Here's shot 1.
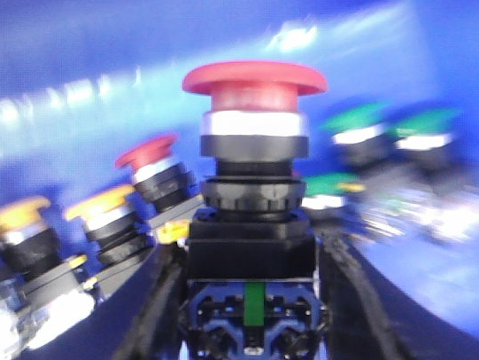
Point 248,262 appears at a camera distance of eleven centimetres.
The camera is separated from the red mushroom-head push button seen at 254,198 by eleven centimetres.
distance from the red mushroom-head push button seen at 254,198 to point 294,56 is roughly twenty-one centimetres
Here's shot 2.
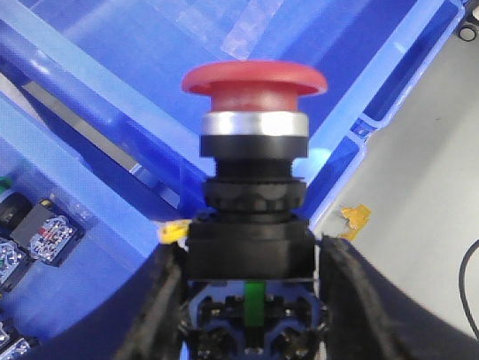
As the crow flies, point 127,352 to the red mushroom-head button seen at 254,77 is seven centimetres.
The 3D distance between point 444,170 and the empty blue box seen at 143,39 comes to one hundred twenty-one centimetres.
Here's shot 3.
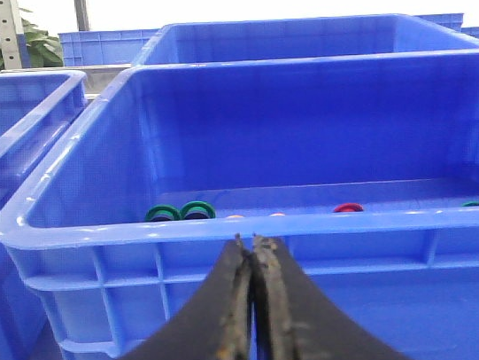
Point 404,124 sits fifty-one centimetres from the camera.
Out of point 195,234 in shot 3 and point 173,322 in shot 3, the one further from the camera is point 195,234 in shot 3.
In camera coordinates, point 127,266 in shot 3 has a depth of twenty-two centimetres.
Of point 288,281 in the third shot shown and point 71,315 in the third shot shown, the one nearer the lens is point 288,281 in the third shot shown.
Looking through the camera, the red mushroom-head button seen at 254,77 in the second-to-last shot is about ten centimetres away.
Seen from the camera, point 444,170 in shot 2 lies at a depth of one hundred thirty-eight centimetres.
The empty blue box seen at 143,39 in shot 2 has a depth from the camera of forty-four centimetres.
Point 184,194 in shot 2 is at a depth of twenty-nine centimetres.
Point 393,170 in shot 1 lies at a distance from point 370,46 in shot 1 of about nine centimetres.
